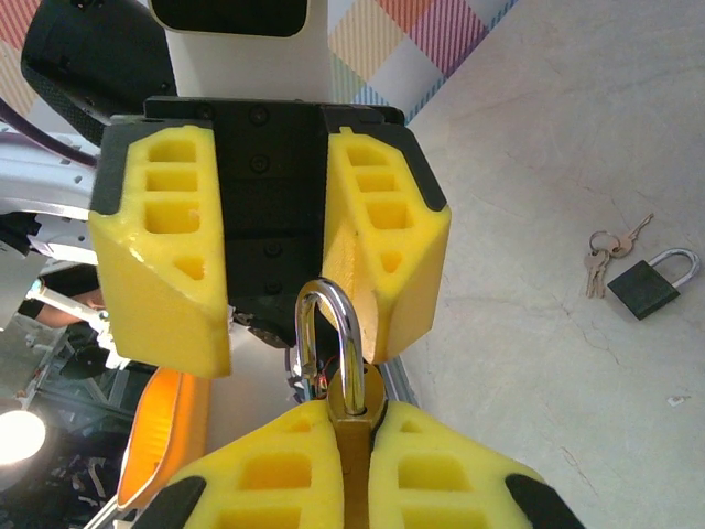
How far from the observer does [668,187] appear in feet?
1.01

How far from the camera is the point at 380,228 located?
0.340ft

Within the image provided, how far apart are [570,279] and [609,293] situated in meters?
0.03

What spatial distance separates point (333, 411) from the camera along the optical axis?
0.08 metres

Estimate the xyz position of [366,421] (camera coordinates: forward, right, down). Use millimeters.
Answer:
(78, 3, 28)

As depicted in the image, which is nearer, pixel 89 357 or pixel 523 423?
pixel 523 423

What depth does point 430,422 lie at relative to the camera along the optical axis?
0.265ft

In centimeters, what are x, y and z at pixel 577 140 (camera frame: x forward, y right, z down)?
(39.1, 21.0, -11.4)

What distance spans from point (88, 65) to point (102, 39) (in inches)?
0.48

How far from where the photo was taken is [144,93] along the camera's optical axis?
0.18 metres

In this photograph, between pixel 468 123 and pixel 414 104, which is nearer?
pixel 468 123

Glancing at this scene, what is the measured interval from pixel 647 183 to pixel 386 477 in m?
0.35

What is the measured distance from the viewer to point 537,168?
0.41 m

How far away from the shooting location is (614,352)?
0.933 feet

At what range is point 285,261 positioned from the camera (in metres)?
0.16

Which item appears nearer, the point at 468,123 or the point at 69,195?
the point at 69,195

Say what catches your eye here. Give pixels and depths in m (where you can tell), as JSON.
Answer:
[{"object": "brass padlock", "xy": [355, 424], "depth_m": 0.078}, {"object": "dark padlock", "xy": [648, 283], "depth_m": 0.278}, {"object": "silver shackle", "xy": [336, 336]}]

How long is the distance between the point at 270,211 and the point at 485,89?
48.7 cm
